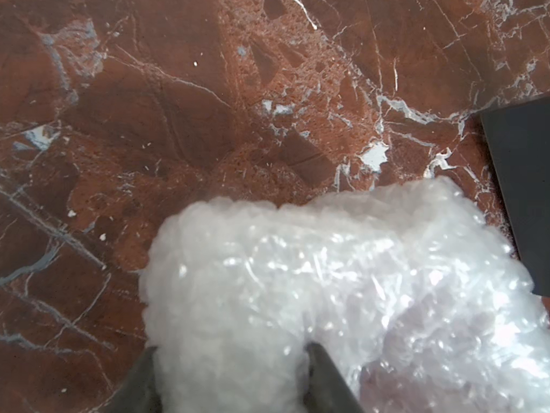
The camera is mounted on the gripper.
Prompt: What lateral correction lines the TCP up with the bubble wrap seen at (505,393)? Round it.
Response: 7 centimeters to the right.

